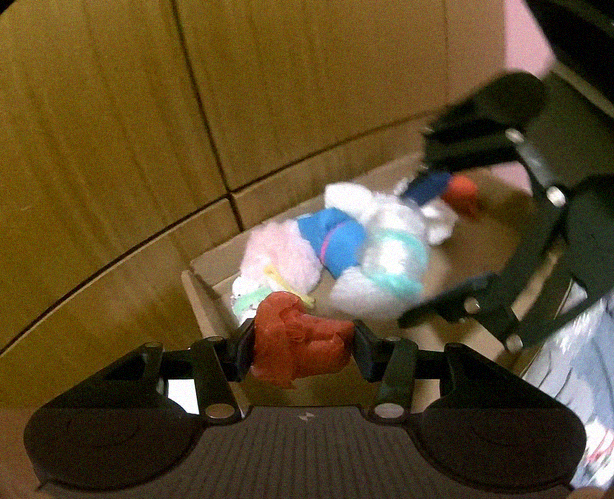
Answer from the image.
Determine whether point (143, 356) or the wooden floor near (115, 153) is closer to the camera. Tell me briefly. It looks like point (143, 356) is nearer.
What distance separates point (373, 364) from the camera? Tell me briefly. Somewhere near 9.4 centimetres.
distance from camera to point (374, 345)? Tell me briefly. 10.2 centimetres or so.
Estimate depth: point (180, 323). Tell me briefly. 22.7 centimetres, roughly.
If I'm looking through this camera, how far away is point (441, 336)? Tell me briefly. Roughly 17.3 centimetres.
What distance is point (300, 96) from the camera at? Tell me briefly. Close to 19.2 centimetres.
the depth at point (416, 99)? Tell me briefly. Around 26.7 centimetres.
